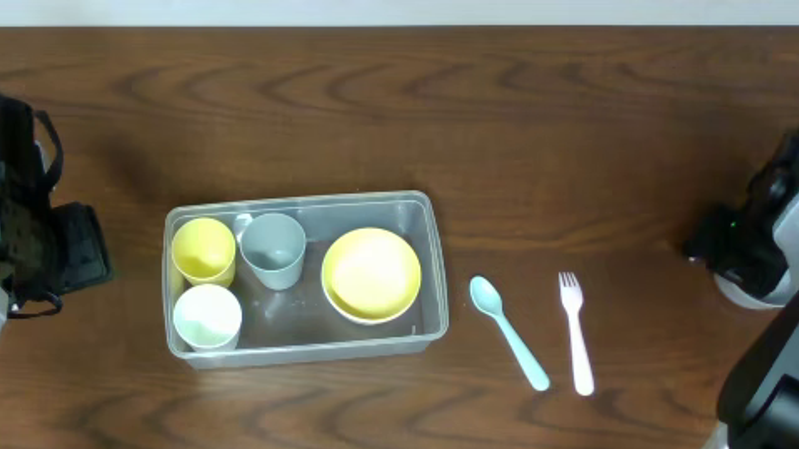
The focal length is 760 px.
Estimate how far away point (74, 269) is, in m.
0.62
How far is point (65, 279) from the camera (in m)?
0.62
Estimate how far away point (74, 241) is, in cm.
62.3
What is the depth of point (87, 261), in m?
0.62
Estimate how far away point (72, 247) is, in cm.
62.3
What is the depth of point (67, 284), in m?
0.62
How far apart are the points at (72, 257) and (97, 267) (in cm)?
2.2
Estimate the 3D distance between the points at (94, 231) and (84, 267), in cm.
3.9
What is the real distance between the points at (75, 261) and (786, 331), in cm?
52.6
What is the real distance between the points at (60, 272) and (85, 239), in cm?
3.4
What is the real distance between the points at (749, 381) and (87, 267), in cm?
50.3
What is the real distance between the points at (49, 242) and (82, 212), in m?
0.06
